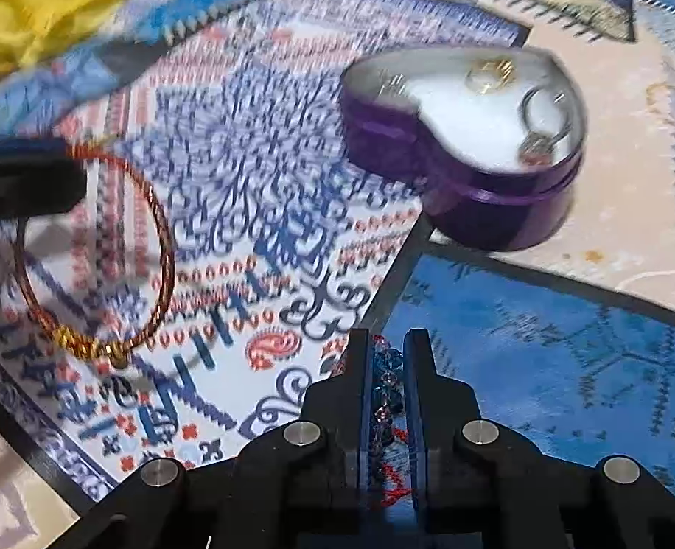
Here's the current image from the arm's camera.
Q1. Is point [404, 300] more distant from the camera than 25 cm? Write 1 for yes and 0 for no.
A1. 0

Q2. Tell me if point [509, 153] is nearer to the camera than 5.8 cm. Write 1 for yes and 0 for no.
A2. 0

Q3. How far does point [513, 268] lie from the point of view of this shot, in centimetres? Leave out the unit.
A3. 14.7

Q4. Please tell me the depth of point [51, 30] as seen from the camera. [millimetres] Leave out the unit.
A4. 442

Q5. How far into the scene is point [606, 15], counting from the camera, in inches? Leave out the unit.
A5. 10.1

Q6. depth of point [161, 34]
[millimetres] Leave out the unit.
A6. 227

